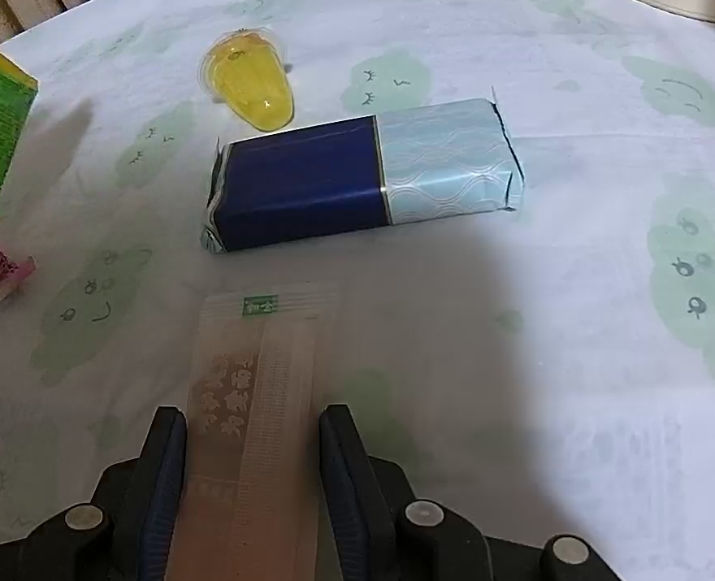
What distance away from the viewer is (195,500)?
11.1 centimetres

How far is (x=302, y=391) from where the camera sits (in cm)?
12.9

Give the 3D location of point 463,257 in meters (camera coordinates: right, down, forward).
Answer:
(0.034, -0.011, 0.158)

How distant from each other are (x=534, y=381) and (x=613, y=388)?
24 millimetres

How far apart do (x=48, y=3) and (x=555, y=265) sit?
3.579ft

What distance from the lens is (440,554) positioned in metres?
0.072

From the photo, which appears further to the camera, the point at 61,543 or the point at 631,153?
the point at 631,153

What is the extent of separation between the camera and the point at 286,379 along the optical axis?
0.132 meters

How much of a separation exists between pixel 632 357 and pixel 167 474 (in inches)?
4.90

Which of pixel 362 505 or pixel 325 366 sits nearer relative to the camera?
pixel 362 505

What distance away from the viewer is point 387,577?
7.2cm

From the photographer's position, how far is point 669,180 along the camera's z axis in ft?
0.536

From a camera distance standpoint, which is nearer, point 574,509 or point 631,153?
point 574,509

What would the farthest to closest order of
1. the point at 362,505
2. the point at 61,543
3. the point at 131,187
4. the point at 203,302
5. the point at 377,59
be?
the point at 377,59, the point at 131,187, the point at 203,302, the point at 362,505, the point at 61,543

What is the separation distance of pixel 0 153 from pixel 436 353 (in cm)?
20.8

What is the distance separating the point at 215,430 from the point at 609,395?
0.349ft

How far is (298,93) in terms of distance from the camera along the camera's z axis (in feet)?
0.794

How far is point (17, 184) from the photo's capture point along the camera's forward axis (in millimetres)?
252

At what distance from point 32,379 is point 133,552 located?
4.88 inches

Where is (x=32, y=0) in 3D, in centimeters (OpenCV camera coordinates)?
(-63.9, -62.2, 74.6)

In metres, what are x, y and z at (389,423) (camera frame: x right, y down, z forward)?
(0.009, 0.035, 0.128)

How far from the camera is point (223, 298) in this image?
16.0 cm

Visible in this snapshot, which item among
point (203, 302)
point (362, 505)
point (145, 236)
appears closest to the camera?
point (362, 505)
